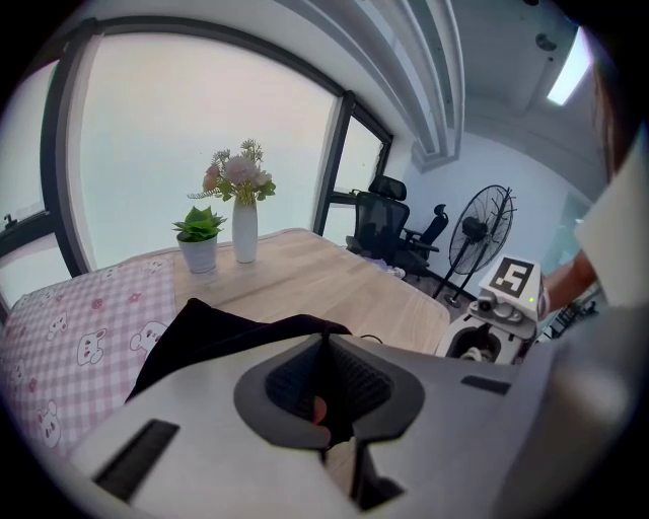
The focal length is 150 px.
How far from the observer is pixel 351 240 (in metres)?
1.07

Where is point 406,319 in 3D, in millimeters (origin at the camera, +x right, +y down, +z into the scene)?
(225, 170, 376)

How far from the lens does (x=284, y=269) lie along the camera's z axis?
1.512ft

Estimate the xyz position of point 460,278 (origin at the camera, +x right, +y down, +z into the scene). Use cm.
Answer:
(228.2, 33.6, 205.5)

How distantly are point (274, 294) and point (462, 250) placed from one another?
5.662 ft

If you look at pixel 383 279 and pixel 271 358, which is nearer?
pixel 271 358

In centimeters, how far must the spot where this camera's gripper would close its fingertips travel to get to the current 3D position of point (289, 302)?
26.1

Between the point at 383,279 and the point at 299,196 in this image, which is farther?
the point at 299,196

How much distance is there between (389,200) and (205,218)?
1.36 meters

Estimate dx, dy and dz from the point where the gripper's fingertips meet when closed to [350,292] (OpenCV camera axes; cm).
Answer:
(6.7, 4.6, 32.3)

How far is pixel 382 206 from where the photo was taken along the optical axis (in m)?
1.28

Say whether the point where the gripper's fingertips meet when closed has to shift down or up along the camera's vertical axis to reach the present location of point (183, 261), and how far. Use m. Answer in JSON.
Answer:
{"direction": "up", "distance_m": 0.045}

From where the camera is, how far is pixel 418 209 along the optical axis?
2.32 meters

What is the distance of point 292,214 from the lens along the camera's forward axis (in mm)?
1214

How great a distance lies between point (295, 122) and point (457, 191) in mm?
2559

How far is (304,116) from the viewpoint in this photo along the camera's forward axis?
84.8 cm

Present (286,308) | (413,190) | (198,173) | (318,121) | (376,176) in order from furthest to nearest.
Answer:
(413,190), (376,176), (318,121), (198,173), (286,308)

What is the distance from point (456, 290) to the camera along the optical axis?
2.11m

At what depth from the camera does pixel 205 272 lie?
0.36 m

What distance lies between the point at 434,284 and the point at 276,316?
108.85 inches

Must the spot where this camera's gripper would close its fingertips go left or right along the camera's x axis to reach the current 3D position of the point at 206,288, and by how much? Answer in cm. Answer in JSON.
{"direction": "left", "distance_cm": 29.5}

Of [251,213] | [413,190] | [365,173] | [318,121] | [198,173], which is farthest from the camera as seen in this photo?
[413,190]

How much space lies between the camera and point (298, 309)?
335mm

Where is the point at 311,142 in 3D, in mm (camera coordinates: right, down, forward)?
(-96, -885, 1002)

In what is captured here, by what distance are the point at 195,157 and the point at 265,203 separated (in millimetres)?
522

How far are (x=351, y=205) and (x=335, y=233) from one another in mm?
369

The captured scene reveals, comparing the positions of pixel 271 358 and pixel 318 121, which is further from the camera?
pixel 318 121
